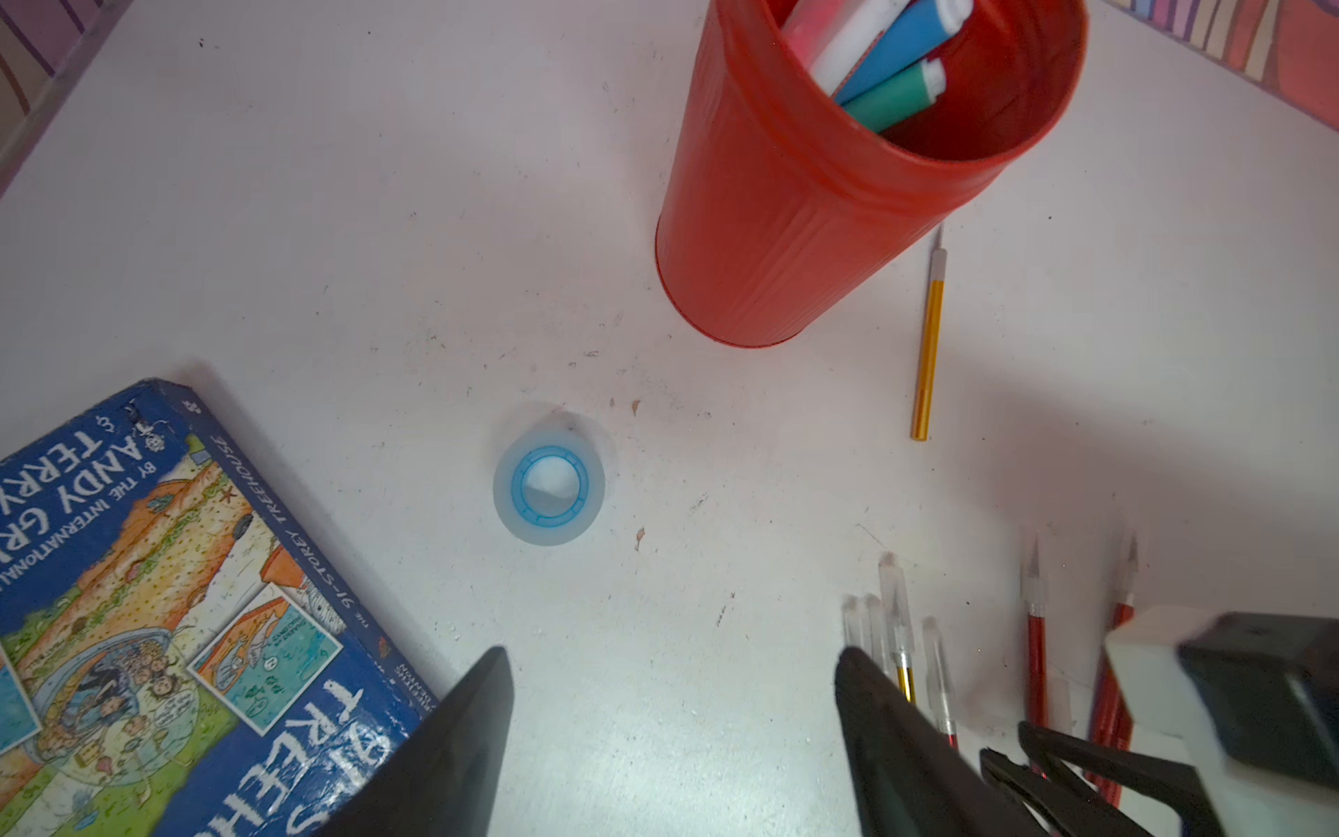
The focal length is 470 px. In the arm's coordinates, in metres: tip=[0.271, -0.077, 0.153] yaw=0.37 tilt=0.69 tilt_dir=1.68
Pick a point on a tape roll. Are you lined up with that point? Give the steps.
Tape roll: pixel (546, 518)
Going straight down, the gripper lands at: (612, 578)
Gap right in the image ≈ -0.032 m
Gap up in the image ≈ 0.028 m
Image right, in the arm's axes = (cos(yaw), sin(yaw)) = (cos(0.37), sin(0.37)) = (0.932, 0.362)
Image up, in the arm's axes = (-sin(yaw), cos(yaw)) = (-0.362, 0.932)
Move = gap right × image right + gap up × image up = -0.032 × (0.932, 0.362) + 0.028 × (-0.362, 0.932) = (-0.040, 0.015) m
New position = tip + move = (0.271, -0.077) + (-0.040, 0.015) = (0.231, -0.062) m
Length of the move = √((-0.040)² + 0.015²) = 0.043 m
Lined up (within 0.02 m)? 0.043 ≥ 0.02, so no
